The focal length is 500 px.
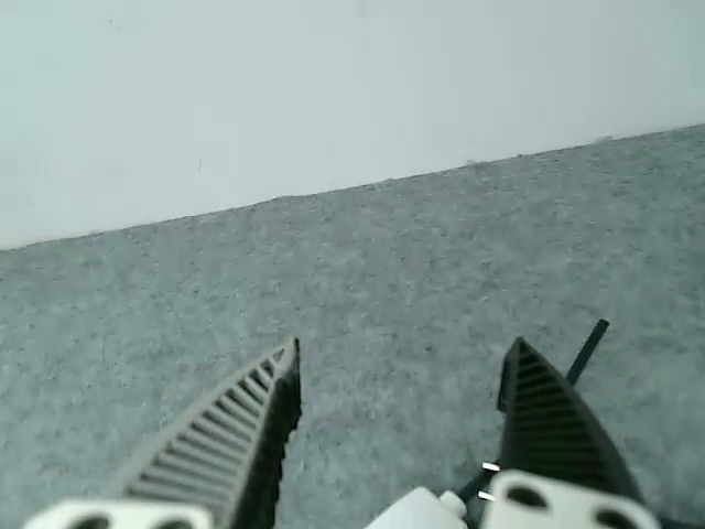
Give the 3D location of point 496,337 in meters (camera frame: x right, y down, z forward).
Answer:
(0.086, 0.042, 0.291)

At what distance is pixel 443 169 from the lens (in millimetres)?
480

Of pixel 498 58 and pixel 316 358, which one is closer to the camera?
pixel 316 358

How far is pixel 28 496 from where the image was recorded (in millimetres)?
263

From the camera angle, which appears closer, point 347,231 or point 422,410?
point 422,410

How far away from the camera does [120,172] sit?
493 mm

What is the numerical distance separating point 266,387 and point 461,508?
14.8 cm

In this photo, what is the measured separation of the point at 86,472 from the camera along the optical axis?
0.880ft

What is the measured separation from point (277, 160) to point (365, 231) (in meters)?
0.141

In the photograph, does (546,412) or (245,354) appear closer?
(546,412)

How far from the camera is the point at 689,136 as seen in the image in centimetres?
42.2

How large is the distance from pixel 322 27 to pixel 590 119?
0.251 meters

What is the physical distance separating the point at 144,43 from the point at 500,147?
1.070 ft

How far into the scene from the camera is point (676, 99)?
1.423 ft

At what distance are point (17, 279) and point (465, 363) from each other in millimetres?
382

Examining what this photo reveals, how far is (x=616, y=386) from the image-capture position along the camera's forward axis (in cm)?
25.5

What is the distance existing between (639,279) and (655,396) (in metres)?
0.087

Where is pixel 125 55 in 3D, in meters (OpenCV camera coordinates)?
(-0.193, -0.180, 0.428)

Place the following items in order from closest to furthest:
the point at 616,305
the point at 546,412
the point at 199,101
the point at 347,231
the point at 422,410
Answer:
the point at 546,412 < the point at 422,410 < the point at 616,305 < the point at 347,231 < the point at 199,101

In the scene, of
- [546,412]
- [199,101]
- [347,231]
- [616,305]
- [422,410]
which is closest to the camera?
[546,412]

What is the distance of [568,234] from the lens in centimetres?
35.1

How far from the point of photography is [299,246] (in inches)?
15.50

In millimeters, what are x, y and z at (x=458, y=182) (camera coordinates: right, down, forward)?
(94, -72, 427)
